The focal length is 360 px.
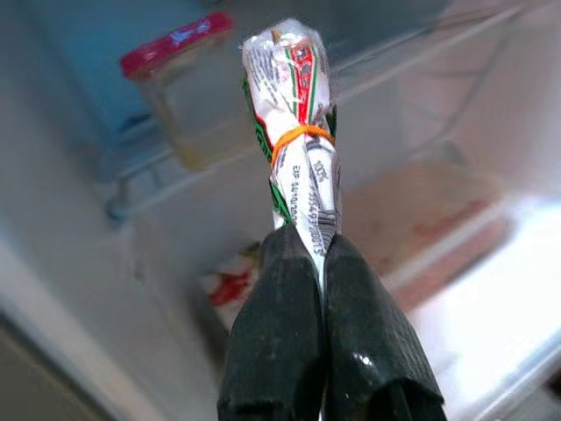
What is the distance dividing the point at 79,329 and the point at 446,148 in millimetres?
427

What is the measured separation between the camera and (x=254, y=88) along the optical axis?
0.128 metres

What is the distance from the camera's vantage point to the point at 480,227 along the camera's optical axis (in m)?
0.312

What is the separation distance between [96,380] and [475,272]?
1.065ft

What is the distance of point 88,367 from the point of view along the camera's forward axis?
118 mm

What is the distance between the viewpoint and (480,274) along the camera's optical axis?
0.331 m

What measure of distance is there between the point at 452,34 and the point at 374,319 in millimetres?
380

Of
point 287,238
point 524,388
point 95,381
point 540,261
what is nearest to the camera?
point 287,238

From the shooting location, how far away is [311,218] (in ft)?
0.300

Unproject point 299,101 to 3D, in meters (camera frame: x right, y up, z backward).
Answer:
(0.006, 0.038, -0.122)

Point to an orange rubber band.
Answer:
(293, 136)

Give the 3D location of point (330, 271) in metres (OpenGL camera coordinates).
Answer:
(0.010, -0.012, -0.074)

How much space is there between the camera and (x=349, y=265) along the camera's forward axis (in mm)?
73

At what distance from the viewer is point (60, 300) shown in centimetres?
11.2

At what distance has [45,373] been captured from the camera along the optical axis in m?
0.110

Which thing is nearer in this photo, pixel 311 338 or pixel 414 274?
pixel 311 338

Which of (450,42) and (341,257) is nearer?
(341,257)
